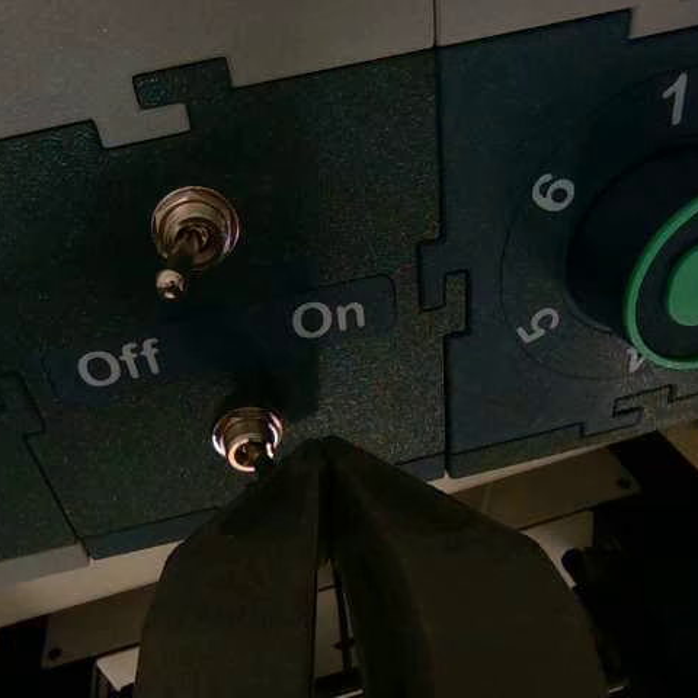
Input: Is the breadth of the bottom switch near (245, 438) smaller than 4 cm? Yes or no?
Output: Yes
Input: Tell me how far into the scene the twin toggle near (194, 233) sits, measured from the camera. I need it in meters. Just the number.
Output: 0.119
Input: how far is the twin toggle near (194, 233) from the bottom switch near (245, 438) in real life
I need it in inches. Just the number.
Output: 2.0
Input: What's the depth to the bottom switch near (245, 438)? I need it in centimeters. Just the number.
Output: 14.5
